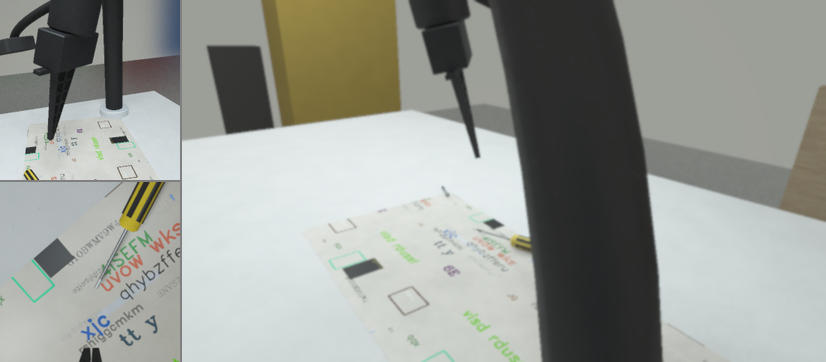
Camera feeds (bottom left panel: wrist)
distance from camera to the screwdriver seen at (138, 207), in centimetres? 23.8 centimetres
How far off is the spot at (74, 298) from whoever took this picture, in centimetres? 28.4 centimetres
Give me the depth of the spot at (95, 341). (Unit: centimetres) 29.0 centimetres
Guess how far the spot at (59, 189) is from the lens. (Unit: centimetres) 26.4 centimetres
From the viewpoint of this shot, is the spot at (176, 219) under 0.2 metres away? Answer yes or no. no
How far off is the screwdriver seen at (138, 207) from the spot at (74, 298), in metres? 0.107 metres
